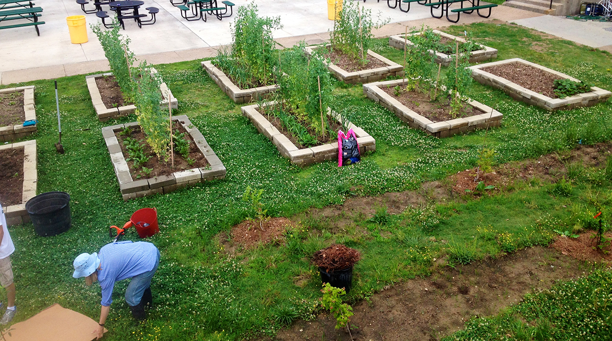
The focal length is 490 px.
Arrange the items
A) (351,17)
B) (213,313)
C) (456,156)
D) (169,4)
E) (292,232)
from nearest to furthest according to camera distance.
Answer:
(213,313) < (292,232) < (456,156) < (351,17) < (169,4)

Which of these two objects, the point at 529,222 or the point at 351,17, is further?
the point at 351,17

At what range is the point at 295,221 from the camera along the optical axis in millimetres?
6453

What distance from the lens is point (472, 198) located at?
6840mm

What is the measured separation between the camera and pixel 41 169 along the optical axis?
769 centimetres

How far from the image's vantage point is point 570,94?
31.0 ft

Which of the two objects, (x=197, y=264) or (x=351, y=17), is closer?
(x=197, y=264)

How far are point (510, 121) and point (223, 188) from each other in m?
5.45

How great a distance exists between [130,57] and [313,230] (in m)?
5.28

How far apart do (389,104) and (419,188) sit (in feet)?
9.26

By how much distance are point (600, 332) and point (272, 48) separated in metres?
8.25

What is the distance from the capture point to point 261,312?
16.8ft

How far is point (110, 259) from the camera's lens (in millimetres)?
4578

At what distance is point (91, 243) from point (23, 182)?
1940 millimetres

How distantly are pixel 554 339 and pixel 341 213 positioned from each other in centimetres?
292

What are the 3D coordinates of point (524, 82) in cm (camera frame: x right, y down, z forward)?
(460, -185, 1024)

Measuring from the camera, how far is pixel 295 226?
632 centimetres

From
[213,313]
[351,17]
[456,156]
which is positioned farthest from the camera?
[351,17]

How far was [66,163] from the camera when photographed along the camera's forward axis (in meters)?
7.88

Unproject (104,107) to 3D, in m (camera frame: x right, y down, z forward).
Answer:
(-3.88, -1.21, 9.39)

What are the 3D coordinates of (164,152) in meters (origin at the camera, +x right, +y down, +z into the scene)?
(-2.18, -0.27, 7.54)

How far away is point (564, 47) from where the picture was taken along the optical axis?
12.6 meters
